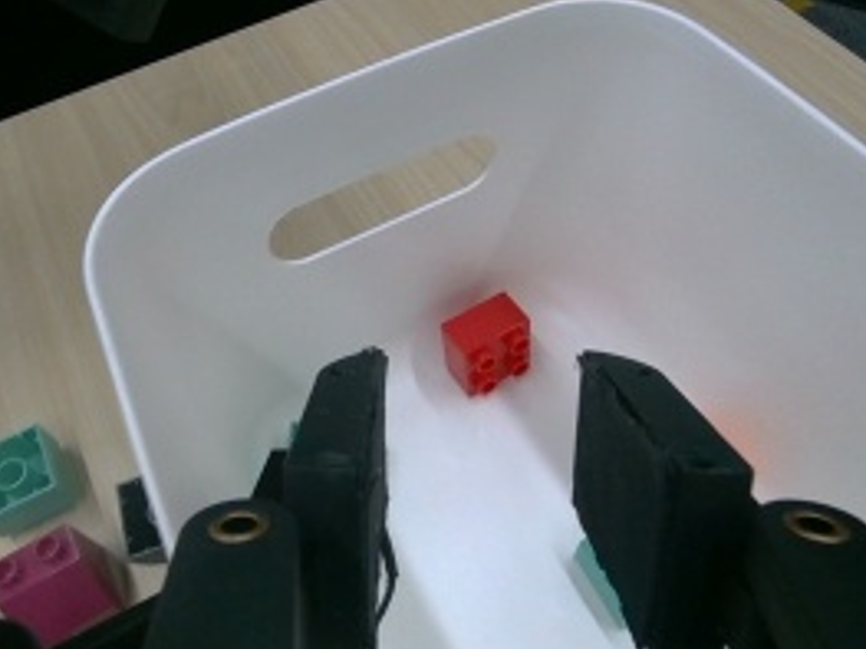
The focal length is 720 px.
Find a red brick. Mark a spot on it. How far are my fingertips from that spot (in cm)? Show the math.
Where the fingertips would meet: pixel (476, 404), depth ≈ 11.2 cm
Red brick: pixel (485, 344), depth ≈ 28.4 cm
Forward = object depth - fingertip depth = 28.4 - 11.2 = 17.2 cm
Right of the fingertips ≈ 1.7 cm
Down from the fingertips ≈ -1.4 cm
Distance = √(forward² + right² + down²) = √(17.2² + 1.7² + (-1.4)²) = 17.3 cm
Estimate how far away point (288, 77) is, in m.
0.426
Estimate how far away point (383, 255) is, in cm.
25.8
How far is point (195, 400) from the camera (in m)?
0.214
